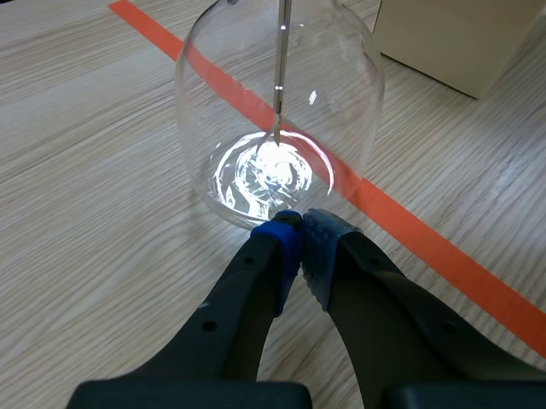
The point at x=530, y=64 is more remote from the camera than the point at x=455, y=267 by 10.1 centimetres.
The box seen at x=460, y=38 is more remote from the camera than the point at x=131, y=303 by 6.9 centimetres.
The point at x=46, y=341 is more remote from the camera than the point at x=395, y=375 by 6.9 centimetres.
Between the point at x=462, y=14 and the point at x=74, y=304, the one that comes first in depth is the point at x=74, y=304.
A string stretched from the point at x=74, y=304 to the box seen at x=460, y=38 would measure 27.8 centimetres.
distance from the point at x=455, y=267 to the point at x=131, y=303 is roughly 15.8 centimetres
